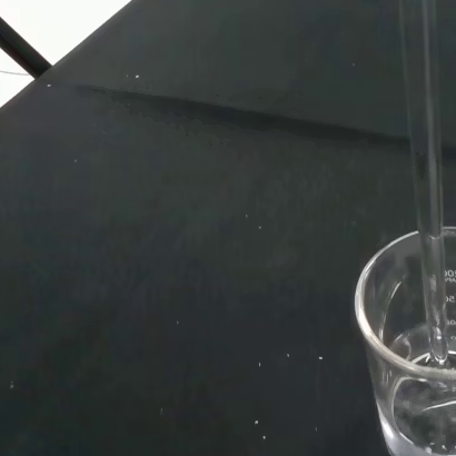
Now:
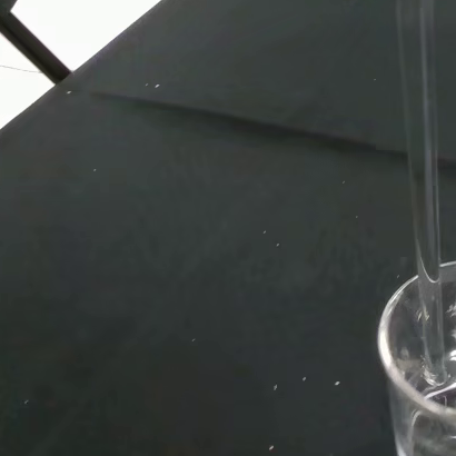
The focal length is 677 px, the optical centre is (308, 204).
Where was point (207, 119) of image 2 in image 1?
[187, 108]
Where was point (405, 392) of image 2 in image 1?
[382, 354]
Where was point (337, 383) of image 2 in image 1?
[320, 358]
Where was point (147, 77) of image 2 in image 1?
[127, 69]
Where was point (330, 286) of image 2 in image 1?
[312, 266]
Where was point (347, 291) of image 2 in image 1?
[329, 271]
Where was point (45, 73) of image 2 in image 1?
[25, 69]
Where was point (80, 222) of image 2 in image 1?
[62, 212]
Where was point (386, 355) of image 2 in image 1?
[364, 322]
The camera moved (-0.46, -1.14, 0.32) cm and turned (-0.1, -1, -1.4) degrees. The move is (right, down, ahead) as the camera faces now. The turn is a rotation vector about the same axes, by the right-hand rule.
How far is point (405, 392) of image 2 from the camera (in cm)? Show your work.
In image 1: (382, 354)
Lens distortion: small
Corrected for the turn = (382, 354) rotated by (0.1, 1, 1.4) degrees = (390, 355)
Disparity in y = 355 - 392 = -37 px
Pixels from centre = 355 - 204 = 151 px
Depth = (focal length * move down - pixels from centre * move ahead) / disparity = (677 * (-1.14) - 151 * 0.32) / (-37) = (-771.78 - 48.32) / (-37) = -820.1 / (-37) = 22.2 cm
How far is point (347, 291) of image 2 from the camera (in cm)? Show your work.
In image 1: (329, 271)
Lens distortion: small
Corrected for the turn = (329, 271) rotated by (0.1, 1, 1.4) degrees = (339, 270)
Disparity in y = 270 - 291 = -21 px
Pixels from centre = 270 - 204 = 66 px
Depth = (focal length * move down - pixels from centre * move ahead) / disparity = (677 * (-1.14) - 66 * 0.32) / (-21) = (-771.78 - 21.12) / (-21) = -792.9 / (-21) = 37.8 cm
